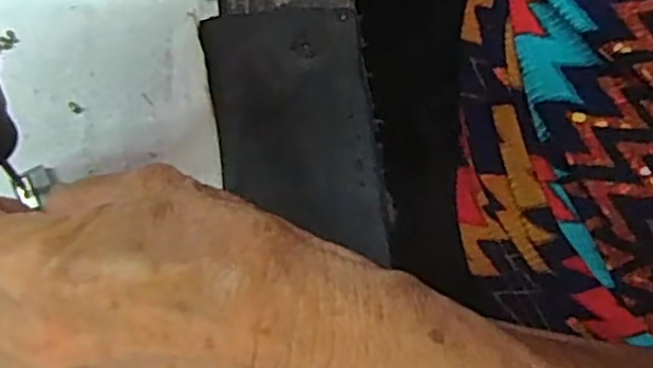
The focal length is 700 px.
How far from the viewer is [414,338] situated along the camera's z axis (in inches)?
6.97

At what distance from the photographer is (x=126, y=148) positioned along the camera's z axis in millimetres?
245

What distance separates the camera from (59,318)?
162 millimetres

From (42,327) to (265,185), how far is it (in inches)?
3.59

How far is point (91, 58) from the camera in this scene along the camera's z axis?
25.6cm

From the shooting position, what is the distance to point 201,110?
239 mm

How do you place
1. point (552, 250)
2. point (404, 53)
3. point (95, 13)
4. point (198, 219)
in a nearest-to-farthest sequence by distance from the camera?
point (198, 219), point (95, 13), point (552, 250), point (404, 53)

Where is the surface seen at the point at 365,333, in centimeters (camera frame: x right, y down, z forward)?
(1.0, 3.8, 17.5)

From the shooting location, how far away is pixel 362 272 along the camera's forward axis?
0.181 meters

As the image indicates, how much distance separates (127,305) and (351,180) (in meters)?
0.094

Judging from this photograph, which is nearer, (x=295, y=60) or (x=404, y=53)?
(x=295, y=60)

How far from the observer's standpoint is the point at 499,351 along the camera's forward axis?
0.181m

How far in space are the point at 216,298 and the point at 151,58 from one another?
0.397 ft

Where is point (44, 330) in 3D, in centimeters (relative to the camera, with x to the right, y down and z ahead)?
(-6.8, 3.5, 16.3)

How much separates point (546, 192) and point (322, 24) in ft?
0.384

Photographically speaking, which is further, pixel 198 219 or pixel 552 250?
pixel 552 250

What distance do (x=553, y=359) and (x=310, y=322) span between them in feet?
0.217

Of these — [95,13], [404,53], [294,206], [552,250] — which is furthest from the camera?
[404,53]

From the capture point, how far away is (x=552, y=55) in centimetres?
28.3

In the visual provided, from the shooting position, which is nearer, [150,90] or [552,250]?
[150,90]

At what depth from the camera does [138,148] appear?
0.245 meters

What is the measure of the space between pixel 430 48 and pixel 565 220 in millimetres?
126

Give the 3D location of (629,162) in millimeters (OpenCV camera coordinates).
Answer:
(105, -7, 253)
